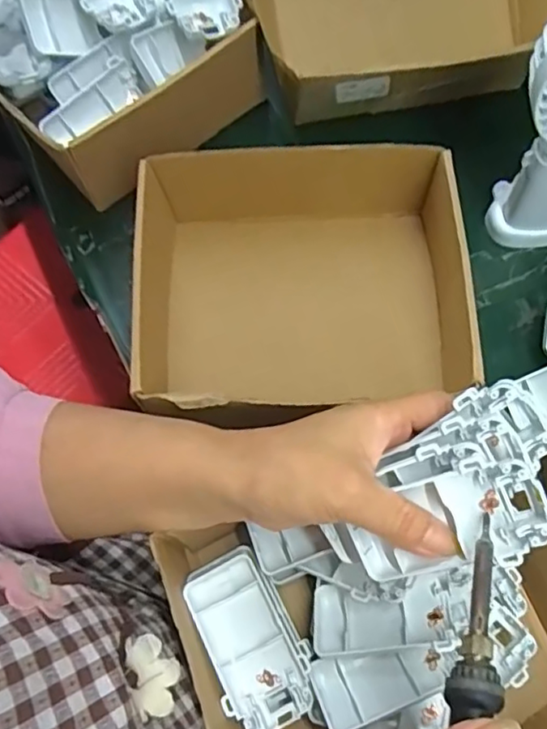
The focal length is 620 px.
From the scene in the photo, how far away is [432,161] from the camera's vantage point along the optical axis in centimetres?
43.2

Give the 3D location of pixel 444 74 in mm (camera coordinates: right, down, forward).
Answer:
(132, -210, 487)

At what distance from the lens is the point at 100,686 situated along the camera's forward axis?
268 millimetres

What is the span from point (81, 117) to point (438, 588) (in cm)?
41.6

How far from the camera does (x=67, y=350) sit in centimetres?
77.1

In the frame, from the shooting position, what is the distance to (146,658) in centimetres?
28.2

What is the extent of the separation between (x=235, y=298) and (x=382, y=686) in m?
0.296

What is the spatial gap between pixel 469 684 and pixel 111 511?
203mm

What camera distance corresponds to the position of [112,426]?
0.344 metres

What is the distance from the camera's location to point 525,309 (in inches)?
18.05

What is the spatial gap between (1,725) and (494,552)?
214 millimetres

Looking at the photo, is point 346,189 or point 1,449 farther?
point 346,189

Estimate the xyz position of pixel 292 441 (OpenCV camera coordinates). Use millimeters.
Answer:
(11, 40, 296)

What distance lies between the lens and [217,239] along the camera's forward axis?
1.610 ft

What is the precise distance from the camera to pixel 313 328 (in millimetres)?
491

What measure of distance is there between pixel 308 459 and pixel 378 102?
34.5cm

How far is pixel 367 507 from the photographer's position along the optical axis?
0.890ft

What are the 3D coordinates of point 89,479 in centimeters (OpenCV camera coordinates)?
(-9.5, 6.5, 33.1)

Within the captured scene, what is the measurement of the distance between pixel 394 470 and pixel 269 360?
0.217 m
